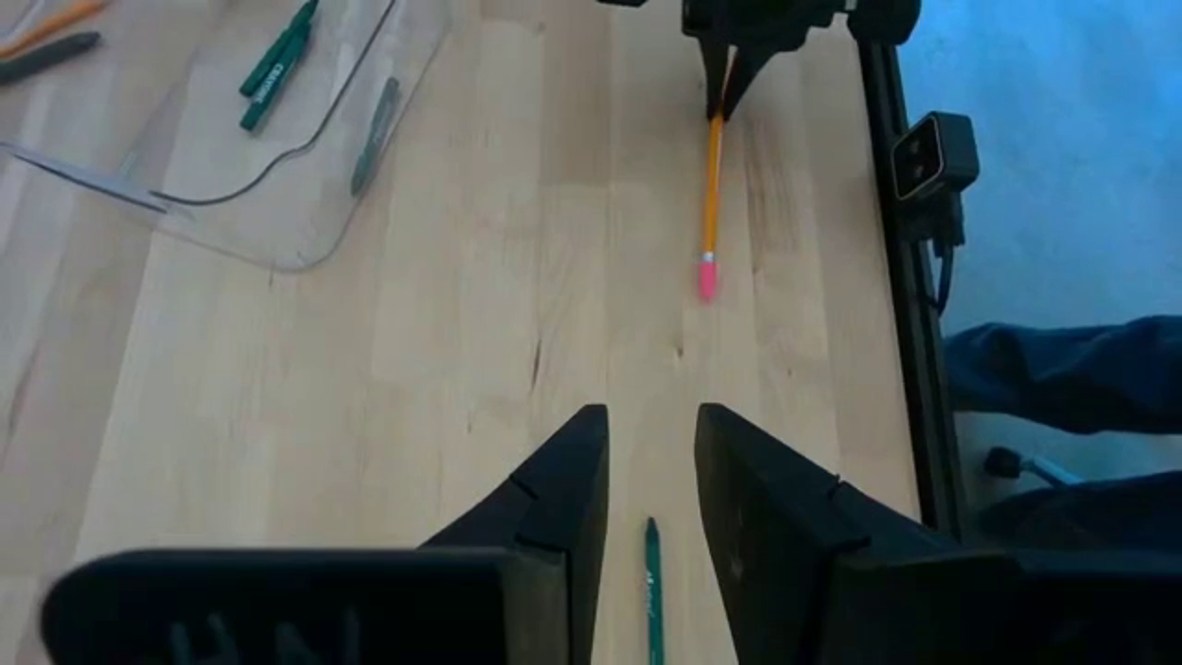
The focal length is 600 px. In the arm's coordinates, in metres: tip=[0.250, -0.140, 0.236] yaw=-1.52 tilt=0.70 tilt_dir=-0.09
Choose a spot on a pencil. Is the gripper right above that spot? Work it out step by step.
Pencil: at (708, 270)
Spot straight below the gripper: (565, 518)
Offset right in the picture ≈ 0.089 m
Offset up in the picture ≈ 0.154 m
Picture right, in the arm's axes = (cos(yaw), sin(yaw)) = (cos(-1.52), sin(-1.52)) = (0.051, -0.999)
Picture up, in the arm's axes = (-sin(yaw), cos(yaw)) = (0.999, 0.051)
Move = offset right × picture right + offset up × picture up = 0.089 × (0.051, -0.999) + 0.154 × (0.999, 0.051) = (0.158, -0.081) m
Target = tip + move = (0.250, -0.140) + (0.158, -0.081) = (0.408, -0.221) m
Distance to move = √(0.158² + (-0.081)²) = 0.178 m
Lined up (within 0.02 m)? 0.178 ≥ 0.02, so no
